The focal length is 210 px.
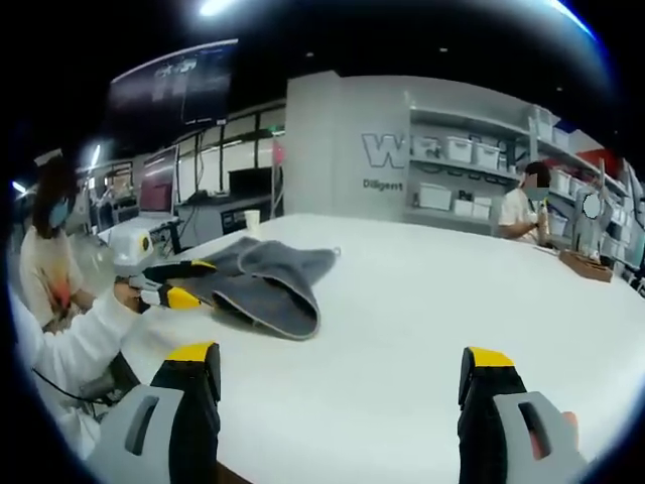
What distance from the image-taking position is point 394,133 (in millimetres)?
2451

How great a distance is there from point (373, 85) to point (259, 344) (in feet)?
10.608

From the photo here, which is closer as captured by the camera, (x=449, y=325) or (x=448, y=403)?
(x=448, y=403)

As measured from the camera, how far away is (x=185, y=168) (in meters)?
4.245

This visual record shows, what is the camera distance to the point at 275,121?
130.04 inches

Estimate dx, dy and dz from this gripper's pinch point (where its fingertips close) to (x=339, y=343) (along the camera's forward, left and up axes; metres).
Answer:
(0.167, 0.005, -0.080)

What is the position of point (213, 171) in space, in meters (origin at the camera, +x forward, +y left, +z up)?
(4.034, 2.782, 1.817)

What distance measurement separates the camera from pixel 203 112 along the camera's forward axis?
18.71 inches

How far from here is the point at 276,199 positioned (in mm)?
2938

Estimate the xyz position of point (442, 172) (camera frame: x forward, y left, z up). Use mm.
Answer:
(2401, -1412, 1031)

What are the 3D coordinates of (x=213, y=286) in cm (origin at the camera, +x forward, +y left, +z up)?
(41.8, 27.4, -7.9)

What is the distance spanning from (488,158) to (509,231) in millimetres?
993

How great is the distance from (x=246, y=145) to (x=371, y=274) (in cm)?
423.3

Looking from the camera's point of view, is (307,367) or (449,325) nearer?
(307,367)

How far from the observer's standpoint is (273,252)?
0.522 metres

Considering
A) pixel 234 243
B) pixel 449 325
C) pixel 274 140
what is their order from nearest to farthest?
pixel 449 325 < pixel 234 243 < pixel 274 140

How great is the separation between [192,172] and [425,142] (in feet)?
16.895

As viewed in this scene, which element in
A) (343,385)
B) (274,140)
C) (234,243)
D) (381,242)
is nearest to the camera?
(343,385)

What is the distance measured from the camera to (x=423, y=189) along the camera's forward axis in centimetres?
221.1

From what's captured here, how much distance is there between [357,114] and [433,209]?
165.0 centimetres

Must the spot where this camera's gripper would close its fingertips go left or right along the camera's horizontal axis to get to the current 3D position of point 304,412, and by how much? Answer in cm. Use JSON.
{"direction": "left", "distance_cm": 4.4}

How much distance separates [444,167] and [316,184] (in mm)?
1772

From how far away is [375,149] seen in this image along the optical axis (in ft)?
8.537

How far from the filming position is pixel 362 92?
235.2 centimetres

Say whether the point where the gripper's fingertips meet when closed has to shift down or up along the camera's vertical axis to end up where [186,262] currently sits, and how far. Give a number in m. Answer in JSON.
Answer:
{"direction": "up", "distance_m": 0.035}

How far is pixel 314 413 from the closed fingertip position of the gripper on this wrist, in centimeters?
13.6
